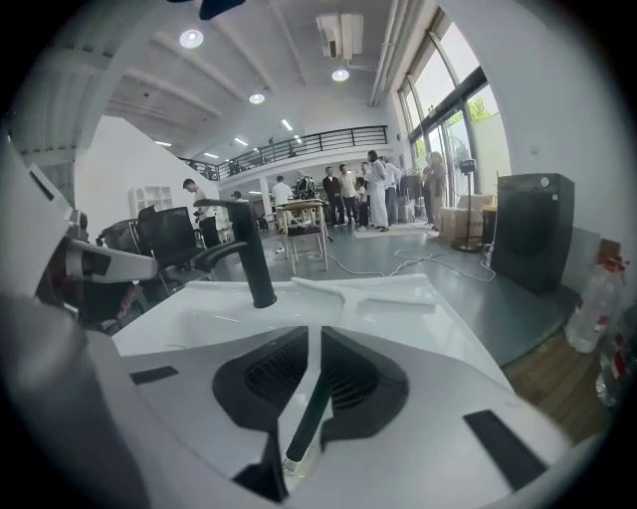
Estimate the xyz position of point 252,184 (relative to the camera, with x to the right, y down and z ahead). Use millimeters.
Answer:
(-2749, -2798, 5629)

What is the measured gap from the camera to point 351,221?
4561 mm

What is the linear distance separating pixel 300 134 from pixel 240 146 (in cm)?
273.4

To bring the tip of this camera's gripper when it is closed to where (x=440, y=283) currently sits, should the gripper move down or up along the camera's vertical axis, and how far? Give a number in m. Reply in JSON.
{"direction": "down", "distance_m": 0.203}

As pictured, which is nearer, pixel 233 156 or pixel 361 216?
pixel 361 216

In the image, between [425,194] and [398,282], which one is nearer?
[398,282]

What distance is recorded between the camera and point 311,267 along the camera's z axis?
5.366ft

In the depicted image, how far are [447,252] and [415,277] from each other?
1868mm

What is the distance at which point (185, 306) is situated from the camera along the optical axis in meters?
0.29

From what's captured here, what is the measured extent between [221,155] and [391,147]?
284.92 inches

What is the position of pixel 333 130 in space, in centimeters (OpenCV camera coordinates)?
(57.2, -452.2, 469.2)

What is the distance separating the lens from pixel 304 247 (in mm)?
2565

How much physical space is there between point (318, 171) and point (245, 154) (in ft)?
11.04

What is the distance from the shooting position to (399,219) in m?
3.81

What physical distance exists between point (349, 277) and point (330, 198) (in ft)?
11.05

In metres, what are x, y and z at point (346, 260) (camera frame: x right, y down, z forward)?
(0.322, 0.106, 1.684)

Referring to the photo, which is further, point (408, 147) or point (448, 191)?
point (408, 147)

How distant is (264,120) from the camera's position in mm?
4889

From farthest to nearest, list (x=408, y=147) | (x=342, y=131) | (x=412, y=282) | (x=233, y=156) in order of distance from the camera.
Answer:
(x=233, y=156)
(x=342, y=131)
(x=408, y=147)
(x=412, y=282)

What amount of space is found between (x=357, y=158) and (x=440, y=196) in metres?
3.49

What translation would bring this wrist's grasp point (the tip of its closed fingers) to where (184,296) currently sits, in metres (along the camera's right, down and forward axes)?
(-0.368, 0.073, 0.221)

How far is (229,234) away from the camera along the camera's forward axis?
4472mm

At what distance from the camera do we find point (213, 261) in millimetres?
162

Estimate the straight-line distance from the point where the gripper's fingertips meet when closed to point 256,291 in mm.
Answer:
171

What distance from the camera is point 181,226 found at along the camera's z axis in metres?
1.42

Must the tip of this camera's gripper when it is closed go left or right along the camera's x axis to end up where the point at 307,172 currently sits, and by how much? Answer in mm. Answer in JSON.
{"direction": "left", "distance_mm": 442}

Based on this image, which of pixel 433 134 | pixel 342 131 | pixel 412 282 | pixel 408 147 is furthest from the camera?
pixel 342 131
